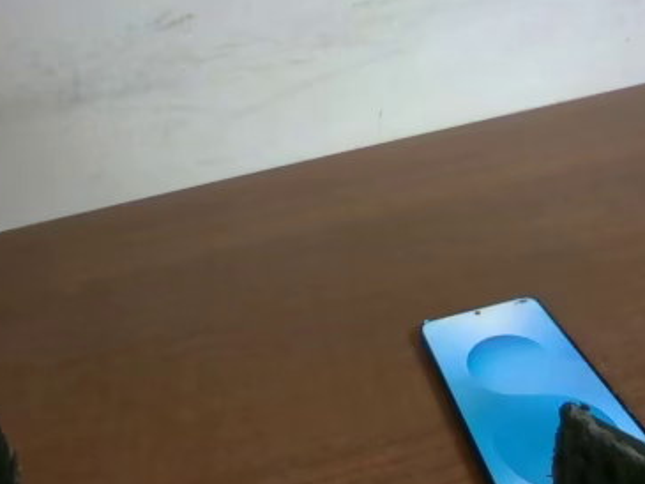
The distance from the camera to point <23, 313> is 464 millimetres.
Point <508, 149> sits 561 millimetres from the camera.
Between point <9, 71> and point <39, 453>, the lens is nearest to point <39, 453>.
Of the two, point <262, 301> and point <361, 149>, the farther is point <361, 149>.
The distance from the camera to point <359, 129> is 620 millimetres.
